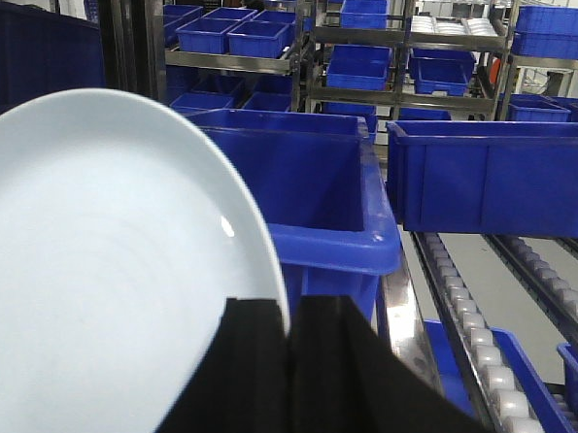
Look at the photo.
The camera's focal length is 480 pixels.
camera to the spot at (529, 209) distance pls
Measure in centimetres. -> 79.7 centimetres
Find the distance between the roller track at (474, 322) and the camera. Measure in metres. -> 0.516 metres
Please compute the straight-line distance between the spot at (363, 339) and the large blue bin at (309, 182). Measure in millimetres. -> 619 millimetres
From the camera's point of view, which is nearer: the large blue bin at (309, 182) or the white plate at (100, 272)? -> the white plate
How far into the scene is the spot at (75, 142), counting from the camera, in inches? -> 6.0 inches
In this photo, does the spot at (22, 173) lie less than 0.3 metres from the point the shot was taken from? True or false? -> true
